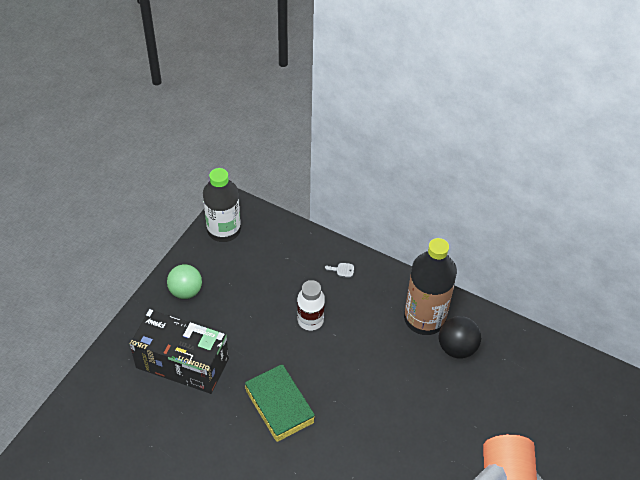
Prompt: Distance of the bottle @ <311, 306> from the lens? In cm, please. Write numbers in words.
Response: one hundred fifty centimetres

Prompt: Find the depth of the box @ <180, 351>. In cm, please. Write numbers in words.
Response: one hundred forty-four centimetres

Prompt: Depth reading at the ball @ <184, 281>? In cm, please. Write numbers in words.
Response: one hundred fifty-four centimetres

